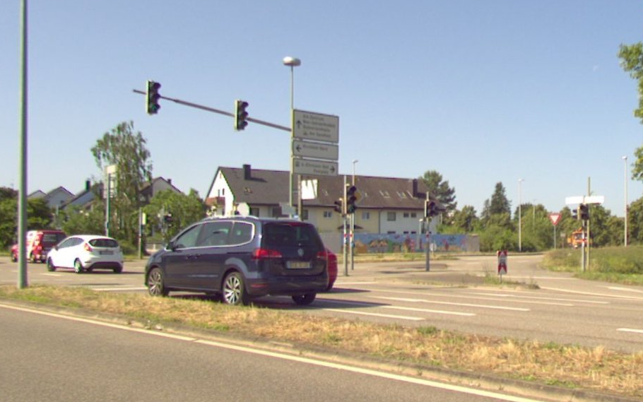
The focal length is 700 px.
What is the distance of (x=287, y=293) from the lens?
13.3 m

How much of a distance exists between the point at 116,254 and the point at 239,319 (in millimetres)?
18191

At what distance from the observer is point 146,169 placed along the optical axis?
253 ft

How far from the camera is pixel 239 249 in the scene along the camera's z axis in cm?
1358

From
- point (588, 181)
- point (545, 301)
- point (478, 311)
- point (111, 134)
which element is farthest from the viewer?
point (111, 134)

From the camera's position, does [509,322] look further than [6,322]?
No

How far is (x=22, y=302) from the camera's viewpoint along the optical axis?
15.0 m

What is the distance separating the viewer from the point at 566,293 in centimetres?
1969

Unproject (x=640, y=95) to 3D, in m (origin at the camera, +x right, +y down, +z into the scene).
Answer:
(14.92, -4.83, 31.48)

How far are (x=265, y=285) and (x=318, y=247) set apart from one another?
4.63 ft

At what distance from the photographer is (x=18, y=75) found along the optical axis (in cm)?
1781

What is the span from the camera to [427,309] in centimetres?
1394

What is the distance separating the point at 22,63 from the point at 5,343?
9687mm

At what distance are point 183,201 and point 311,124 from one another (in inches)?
1473

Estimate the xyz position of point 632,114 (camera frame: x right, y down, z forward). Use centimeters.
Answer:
(1333, -367, 2893)

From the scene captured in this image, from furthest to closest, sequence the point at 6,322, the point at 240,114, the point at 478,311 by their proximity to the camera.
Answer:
1. the point at 240,114
2. the point at 478,311
3. the point at 6,322

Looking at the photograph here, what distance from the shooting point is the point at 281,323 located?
1015 cm

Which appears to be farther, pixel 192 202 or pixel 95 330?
pixel 192 202

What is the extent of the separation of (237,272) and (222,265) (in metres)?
0.38

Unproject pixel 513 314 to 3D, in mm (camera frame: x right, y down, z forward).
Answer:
(3599, 2083, 12862)

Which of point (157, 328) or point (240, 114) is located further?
point (240, 114)

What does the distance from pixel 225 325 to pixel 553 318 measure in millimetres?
5925

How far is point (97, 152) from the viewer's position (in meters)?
74.6
